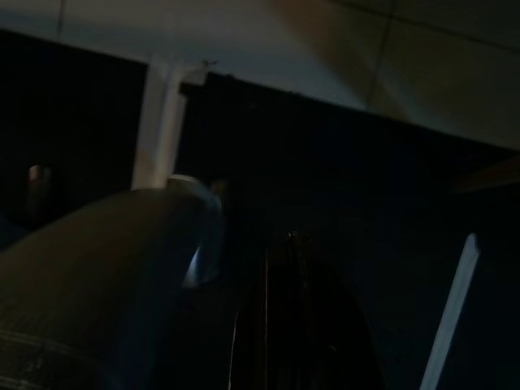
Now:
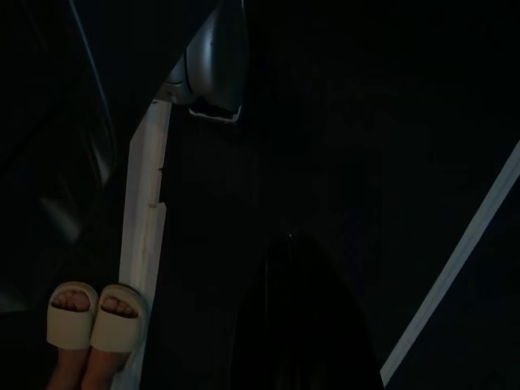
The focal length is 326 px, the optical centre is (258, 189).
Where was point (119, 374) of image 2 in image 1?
out of view
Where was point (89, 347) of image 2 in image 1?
out of view
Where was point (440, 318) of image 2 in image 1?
out of view
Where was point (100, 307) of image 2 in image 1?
out of view
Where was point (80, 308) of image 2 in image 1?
out of view
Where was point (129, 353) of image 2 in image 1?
out of view
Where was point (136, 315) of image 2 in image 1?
out of view
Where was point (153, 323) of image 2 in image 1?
out of view
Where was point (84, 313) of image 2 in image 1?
out of view
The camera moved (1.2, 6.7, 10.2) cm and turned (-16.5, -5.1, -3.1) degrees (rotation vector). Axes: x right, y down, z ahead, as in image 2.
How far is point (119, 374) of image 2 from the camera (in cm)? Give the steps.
In image 1: out of view, so can't triangulate
Depth by eye ≈ 78.3 cm
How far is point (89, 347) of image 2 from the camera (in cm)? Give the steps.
In image 1: out of view, so can't triangulate
Depth by eye ≈ 72.7 cm
